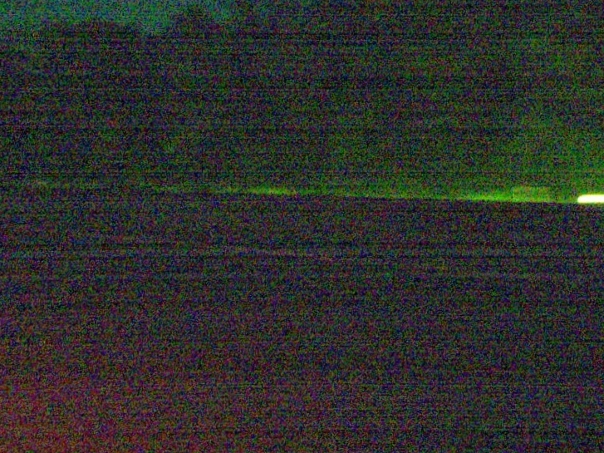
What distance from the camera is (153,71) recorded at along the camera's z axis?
59.1 metres

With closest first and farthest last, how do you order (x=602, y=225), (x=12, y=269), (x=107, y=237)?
1. (x=602, y=225)
2. (x=12, y=269)
3. (x=107, y=237)

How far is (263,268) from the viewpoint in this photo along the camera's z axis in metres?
11.5

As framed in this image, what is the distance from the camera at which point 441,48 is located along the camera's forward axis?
141ft

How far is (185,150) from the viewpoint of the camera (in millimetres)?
55240

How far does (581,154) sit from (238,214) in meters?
22.4

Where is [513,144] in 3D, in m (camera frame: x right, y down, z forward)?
(9.40, -3.51, 35.86)

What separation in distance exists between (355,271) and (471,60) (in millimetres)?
29103

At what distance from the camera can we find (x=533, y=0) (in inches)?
1376

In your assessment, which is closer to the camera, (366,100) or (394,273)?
(394,273)

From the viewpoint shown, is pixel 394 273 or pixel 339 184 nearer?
pixel 394 273

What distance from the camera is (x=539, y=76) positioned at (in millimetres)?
35073

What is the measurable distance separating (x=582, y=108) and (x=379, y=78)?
12434mm

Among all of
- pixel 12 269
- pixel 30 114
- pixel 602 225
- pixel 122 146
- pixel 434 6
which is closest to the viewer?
pixel 602 225

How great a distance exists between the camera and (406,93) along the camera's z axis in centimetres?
4067

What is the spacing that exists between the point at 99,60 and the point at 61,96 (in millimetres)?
4011

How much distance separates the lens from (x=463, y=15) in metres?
38.0

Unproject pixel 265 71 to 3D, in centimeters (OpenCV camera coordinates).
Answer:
(-212, -895, 4911)

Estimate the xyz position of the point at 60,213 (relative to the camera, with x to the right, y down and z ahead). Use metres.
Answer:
(-6.21, -0.38, 22.25)

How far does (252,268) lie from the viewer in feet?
37.8

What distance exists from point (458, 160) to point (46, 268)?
29411 millimetres

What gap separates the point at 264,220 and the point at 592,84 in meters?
21.6

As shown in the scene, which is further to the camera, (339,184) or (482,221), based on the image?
(339,184)
